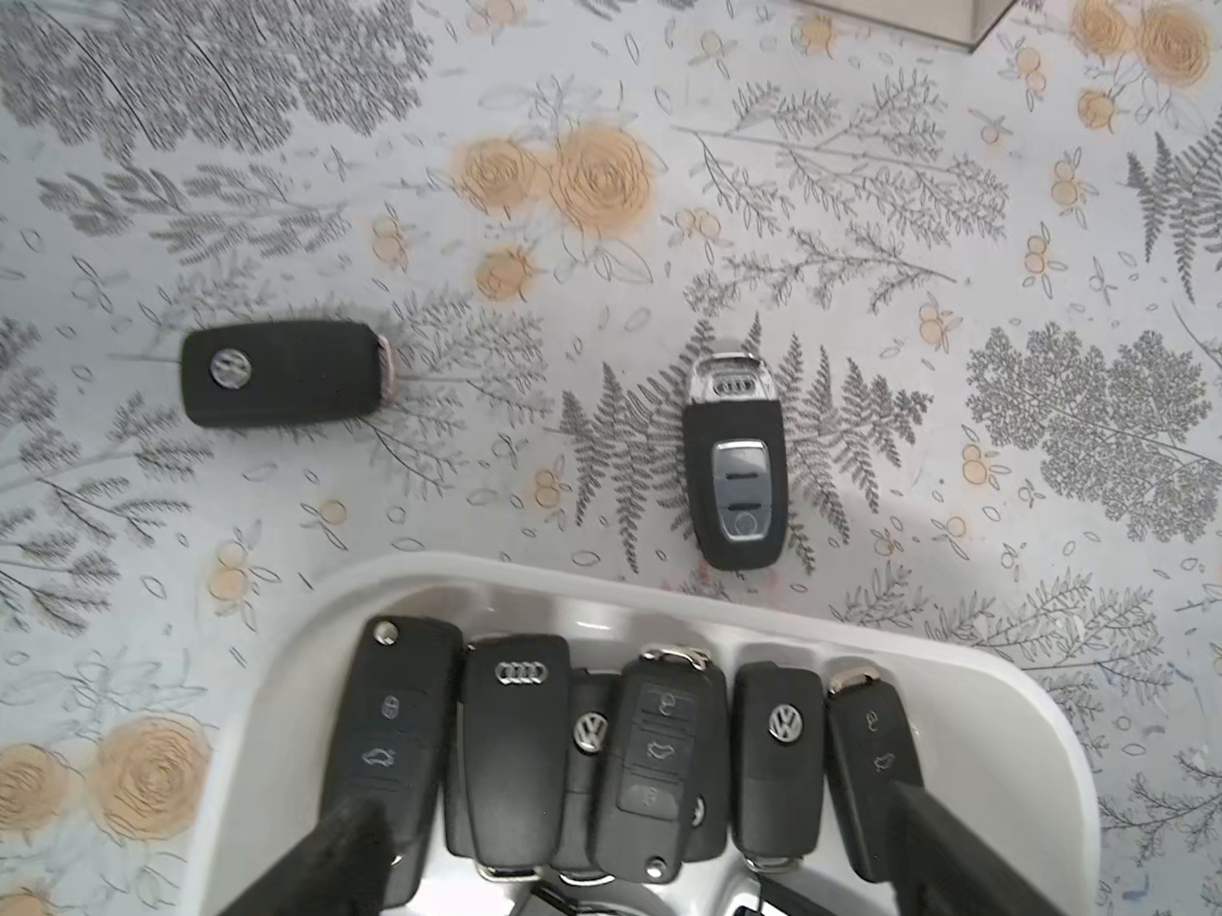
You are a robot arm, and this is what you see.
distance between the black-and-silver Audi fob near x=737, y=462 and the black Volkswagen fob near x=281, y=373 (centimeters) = 16.6
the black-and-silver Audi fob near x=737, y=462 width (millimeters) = 39
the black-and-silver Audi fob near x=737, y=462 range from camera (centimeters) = 21.3
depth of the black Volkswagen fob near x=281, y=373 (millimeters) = 194
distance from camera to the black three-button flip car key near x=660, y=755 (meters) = 0.193
